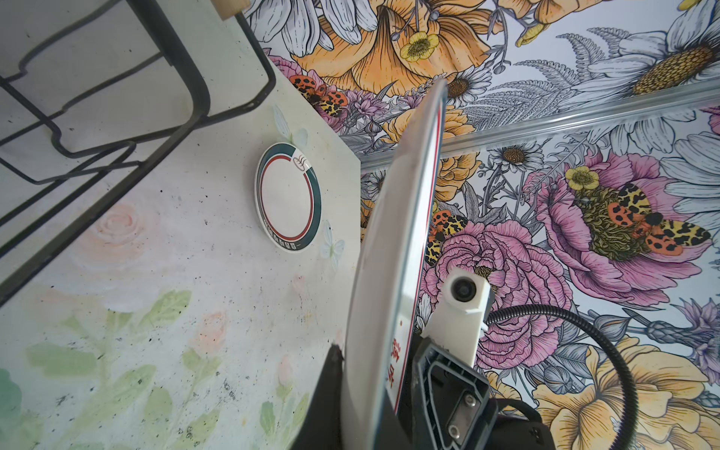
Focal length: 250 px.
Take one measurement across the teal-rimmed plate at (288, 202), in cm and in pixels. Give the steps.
Actual span: about 17.6 cm
Edge pixels: (284, 143), (291, 251)
Span in pixels = sqrt((291 - 284)^2 + (251 - 143)^2) = 108 px
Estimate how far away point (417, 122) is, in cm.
8.5
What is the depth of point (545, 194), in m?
0.629
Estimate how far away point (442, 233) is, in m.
0.718
